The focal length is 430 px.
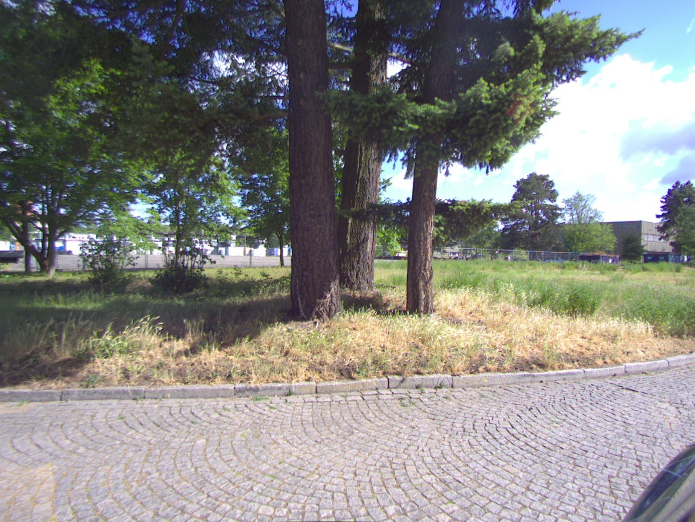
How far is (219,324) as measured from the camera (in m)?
6.39

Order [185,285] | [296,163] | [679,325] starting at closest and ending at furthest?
1. [296,163]
2. [679,325]
3. [185,285]

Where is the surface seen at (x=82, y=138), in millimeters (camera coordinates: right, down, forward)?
(-4819, -2136, 7620)

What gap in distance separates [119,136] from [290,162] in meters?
2.33

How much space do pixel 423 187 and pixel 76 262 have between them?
1175 centimetres

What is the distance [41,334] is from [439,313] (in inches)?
251

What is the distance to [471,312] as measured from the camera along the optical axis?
8348 millimetres

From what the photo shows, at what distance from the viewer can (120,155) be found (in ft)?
19.9

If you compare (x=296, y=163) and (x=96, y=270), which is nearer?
(x=296, y=163)

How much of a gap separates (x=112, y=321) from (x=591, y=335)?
7.55m

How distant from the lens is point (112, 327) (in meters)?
6.02

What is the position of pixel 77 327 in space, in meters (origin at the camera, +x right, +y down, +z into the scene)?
(-3.93, 0.93, 6.13)

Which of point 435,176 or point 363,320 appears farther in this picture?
point 435,176

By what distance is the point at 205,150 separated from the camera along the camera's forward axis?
5.51 m

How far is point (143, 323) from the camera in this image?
608 centimetres

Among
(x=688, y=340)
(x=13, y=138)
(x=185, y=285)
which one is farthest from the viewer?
(x=13, y=138)

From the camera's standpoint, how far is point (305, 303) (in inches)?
262

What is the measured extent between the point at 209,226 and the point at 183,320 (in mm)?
19059

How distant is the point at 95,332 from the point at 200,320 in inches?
53.5

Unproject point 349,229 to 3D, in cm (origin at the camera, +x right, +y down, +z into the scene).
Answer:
(4, -69, 973)

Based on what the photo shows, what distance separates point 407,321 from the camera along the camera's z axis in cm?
663

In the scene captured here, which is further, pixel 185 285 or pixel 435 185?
pixel 185 285

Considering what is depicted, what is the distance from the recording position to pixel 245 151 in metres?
5.67
